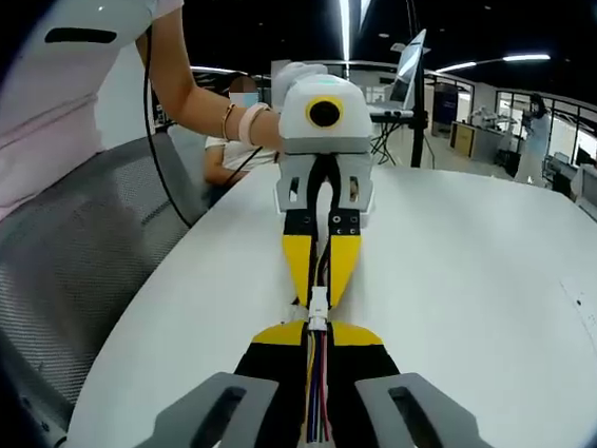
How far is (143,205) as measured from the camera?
0.279 meters

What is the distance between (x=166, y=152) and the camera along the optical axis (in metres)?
0.316

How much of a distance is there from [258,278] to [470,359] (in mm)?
225

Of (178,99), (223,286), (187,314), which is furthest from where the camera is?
(178,99)

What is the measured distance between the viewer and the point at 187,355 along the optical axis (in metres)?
0.152

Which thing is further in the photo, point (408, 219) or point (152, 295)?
point (408, 219)

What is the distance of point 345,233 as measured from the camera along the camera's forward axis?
149 millimetres

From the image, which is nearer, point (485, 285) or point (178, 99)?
point (485, 285)

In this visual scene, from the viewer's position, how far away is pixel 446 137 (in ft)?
15.014

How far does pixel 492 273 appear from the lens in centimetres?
19.4

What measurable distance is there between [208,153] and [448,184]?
0.903m

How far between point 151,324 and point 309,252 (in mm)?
184

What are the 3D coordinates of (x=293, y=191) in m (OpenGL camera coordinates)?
(-0.004, 0.027, -0.183)

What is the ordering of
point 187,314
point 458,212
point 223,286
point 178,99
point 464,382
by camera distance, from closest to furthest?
1. point 464,382
2. point 187,314
3. point 223,286
4. point 178,99
5. point 458,212

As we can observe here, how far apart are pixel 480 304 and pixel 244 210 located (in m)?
0.368

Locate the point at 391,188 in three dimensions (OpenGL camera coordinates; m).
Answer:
(0.190, 0.074, -0.425)

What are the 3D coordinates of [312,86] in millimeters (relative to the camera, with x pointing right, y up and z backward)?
(9, 105, -148)

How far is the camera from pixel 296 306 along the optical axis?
19.8 centimetres

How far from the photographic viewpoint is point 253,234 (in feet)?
1.017

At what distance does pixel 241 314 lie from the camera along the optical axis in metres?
0.193

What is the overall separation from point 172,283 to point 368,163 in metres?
0.248

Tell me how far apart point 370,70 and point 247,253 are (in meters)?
6.292

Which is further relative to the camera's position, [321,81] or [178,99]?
[178,99]
